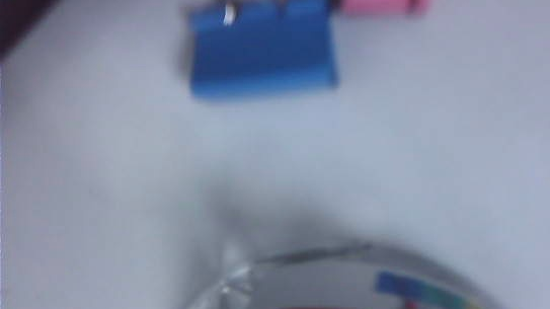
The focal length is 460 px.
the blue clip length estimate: 2.4 cm
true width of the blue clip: 1.6 cm
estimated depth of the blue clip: 8.0 cm
